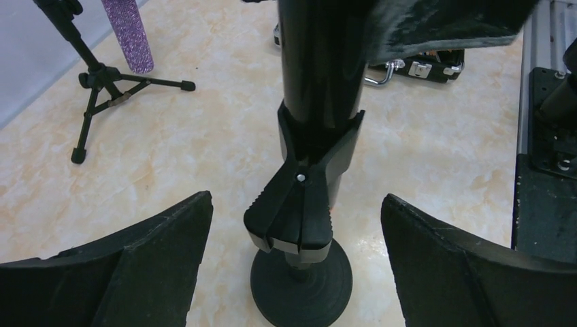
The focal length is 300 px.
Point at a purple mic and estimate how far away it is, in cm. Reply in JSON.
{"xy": [137, 49], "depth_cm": 42.0}
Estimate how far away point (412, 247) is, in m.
0.108
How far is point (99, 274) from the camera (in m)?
0.066
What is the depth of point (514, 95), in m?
0.451
